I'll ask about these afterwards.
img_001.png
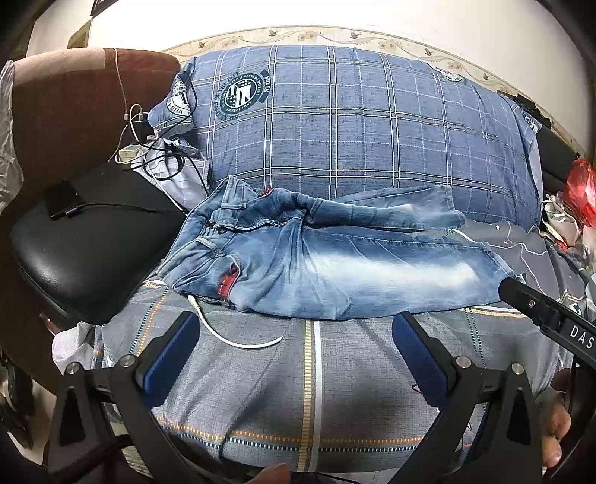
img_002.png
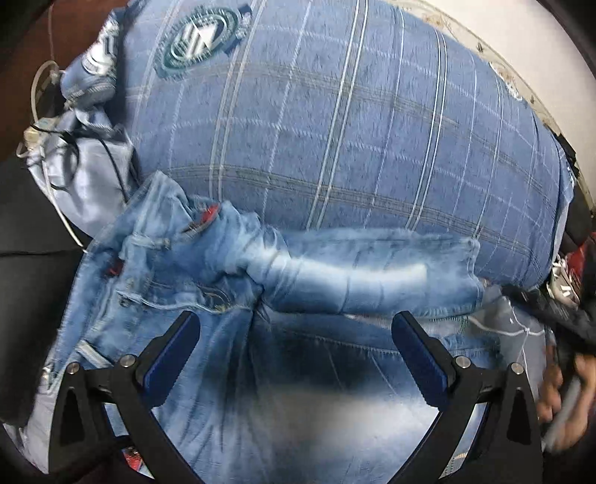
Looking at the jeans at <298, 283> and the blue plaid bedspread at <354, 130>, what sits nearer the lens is the jeans.
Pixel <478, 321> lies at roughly 10.4 in from the camera.
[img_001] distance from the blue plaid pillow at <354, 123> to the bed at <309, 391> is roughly 20.5 in
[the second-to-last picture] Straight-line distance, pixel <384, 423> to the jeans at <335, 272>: 7.9 in.
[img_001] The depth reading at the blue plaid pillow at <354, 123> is 18.3 in.
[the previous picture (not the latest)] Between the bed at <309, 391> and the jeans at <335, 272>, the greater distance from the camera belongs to the jeans.
